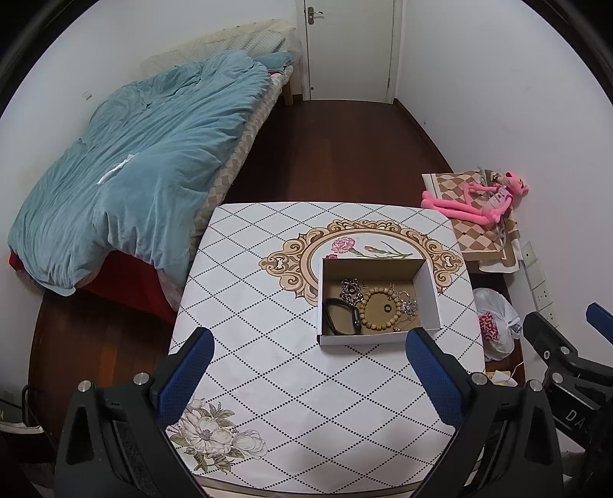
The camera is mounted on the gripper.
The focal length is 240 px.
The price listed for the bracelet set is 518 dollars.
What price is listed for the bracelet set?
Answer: 518 dollars
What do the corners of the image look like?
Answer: Dark, with a curved black edge
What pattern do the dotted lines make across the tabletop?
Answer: A diamond lattice
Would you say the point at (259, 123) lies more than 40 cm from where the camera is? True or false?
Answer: true
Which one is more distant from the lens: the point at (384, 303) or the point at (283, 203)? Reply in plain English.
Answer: The point at (283, 203) sits farther back.
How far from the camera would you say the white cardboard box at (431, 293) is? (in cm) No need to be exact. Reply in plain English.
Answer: 33 cm from the camera.
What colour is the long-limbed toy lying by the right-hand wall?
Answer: The toy is pink.
